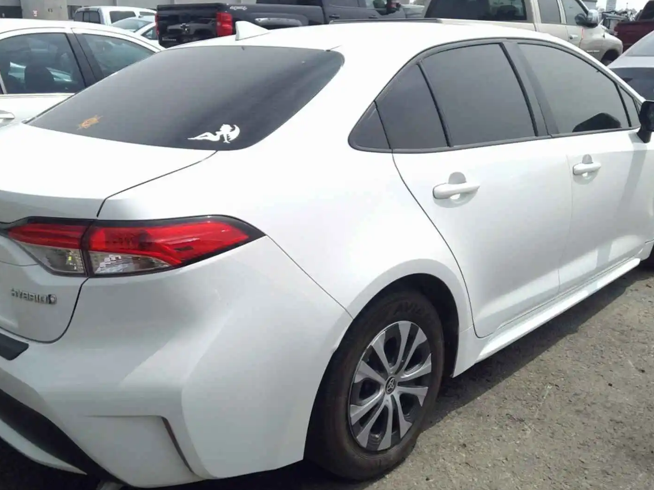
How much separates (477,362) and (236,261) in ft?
4.91

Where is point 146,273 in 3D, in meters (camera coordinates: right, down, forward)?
(-0.49, 0.08, 1.90)

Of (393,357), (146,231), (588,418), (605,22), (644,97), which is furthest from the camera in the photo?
(605,22)

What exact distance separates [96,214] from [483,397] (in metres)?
2.11

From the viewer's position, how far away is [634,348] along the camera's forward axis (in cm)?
383

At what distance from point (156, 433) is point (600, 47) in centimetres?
1209

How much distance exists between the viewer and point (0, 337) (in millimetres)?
2121

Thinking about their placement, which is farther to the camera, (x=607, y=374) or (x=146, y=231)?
(x=607, y=374)

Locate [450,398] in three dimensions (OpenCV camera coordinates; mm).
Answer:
(572, 712, 3293)

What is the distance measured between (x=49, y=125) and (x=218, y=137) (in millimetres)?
883

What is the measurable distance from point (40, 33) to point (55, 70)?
293mm

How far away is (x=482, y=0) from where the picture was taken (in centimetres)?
1071

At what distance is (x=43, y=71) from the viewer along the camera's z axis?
16.4 ft

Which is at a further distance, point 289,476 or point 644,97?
point 644,97

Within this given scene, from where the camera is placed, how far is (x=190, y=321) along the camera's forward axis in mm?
1921

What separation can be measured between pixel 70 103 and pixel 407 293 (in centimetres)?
165

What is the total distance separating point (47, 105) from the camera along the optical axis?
16.1 feet

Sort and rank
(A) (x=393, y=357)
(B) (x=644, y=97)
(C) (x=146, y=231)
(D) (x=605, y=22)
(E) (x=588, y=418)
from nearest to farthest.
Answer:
1. (C) (x=146, y=231)
2. (A) (x=393, y=357)
3. (E) (x=588, y=418)
4. (B) (x=644, y=97)
5. (D) (x=605, y=22)

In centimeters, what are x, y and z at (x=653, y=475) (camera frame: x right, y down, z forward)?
(125, 89, 277)

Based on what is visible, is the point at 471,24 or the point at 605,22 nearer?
the point at 471,24

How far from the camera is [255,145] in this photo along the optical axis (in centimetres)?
221

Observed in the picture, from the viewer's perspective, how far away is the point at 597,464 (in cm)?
283

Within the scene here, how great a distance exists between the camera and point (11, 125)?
9.43ft
